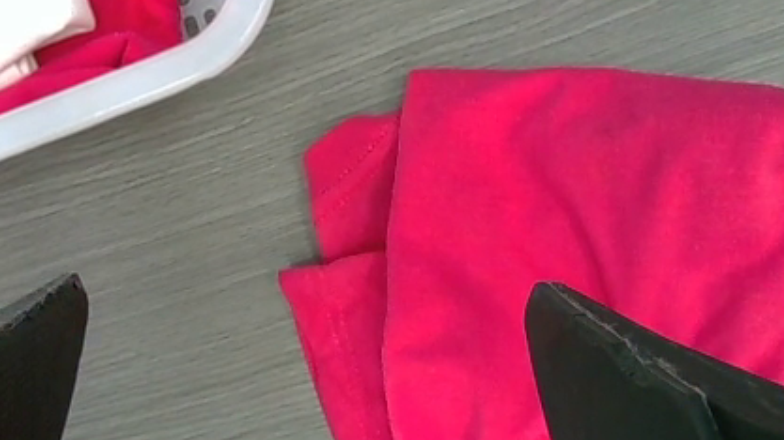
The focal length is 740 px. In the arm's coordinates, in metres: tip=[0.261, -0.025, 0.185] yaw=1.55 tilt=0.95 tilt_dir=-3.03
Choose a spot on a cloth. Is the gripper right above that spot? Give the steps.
Cloth: pixel (662, 196)
Going straight down, the gripper lands at: (379, 270)
Error right in the image ≈ 0.100 m
Error up in the image ≈ 0.027 m
Image right, in the arm's axes = (cos(yaw), sin(yaw)) = (cos(1.55), sin(1.55)) = (0.021, 1.000)
Image up, in the arm's axes = (-sin(yaw), cos(yaw)) = (-1.000, 0.021)
Move = error right * image right + error up * image up = 0.100 * (0.021, 1.000) + 0.027 * (-1.000, 0.021) = (-0.025, 0.101) m
Goal = tip + move = (0.261, -0.025) + (-0.025, 0.101) = (0.236, 0.076) m
Length of the move = sqrt((-0.025)^2 + 0.101^2) = 0.104 m
Lined up (within 0.02 m)? 0.104 >= 0.02, so no
